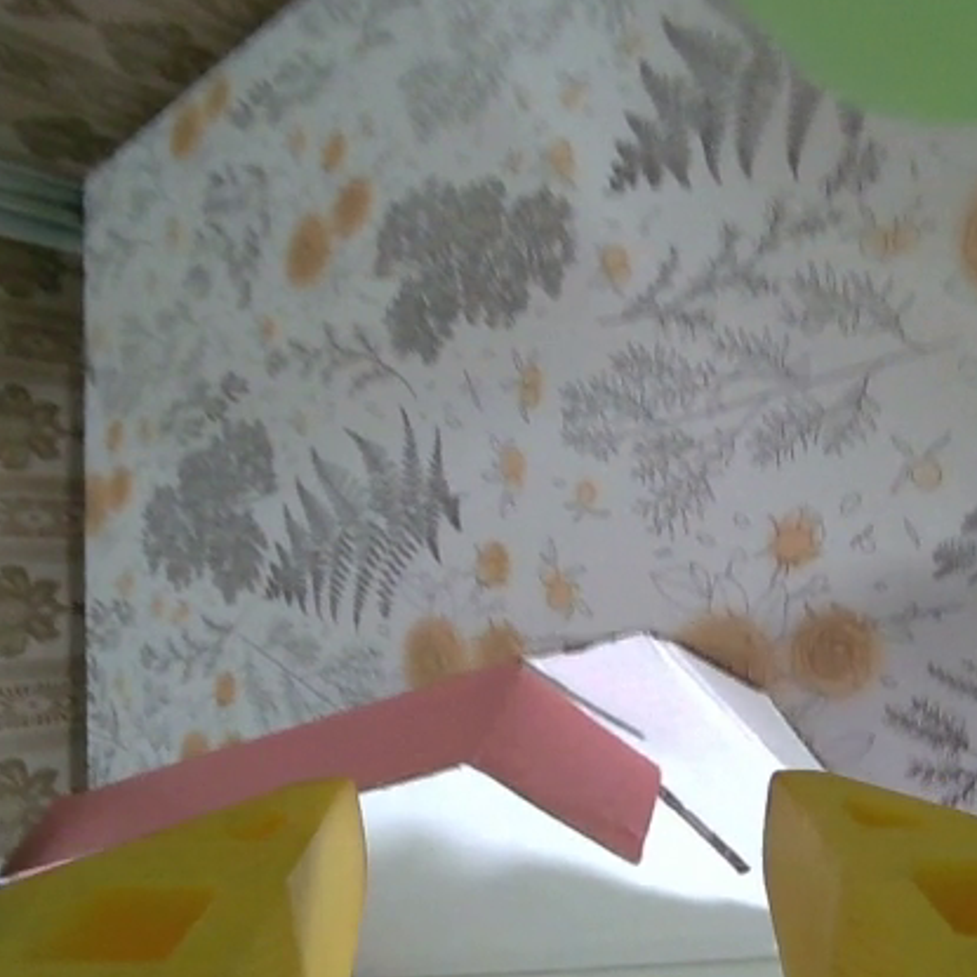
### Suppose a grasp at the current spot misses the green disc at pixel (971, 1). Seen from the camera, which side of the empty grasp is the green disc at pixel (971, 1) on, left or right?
right

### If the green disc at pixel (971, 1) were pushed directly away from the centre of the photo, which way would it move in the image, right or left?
right

